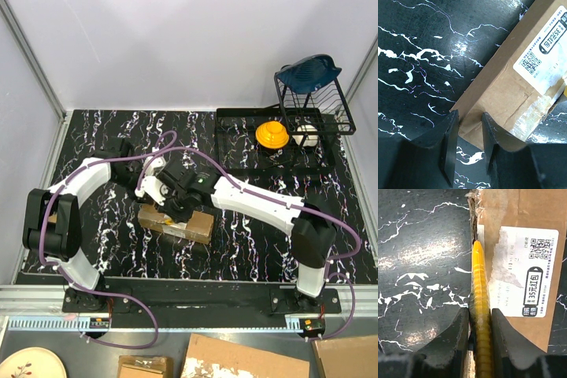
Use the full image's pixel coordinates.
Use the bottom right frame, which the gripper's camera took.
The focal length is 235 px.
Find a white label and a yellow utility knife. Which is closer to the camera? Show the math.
White label: at (526, 272), depth ≈ 18.9 cm
Yellow utility knife: at (482, 308), depth ≈ 13.3 cm
Depths: 13.3 < 18.9
Closer to the camera: yellow utility knife
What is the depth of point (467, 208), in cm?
24.3
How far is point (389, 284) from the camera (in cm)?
26.9
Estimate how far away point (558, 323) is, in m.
0.290
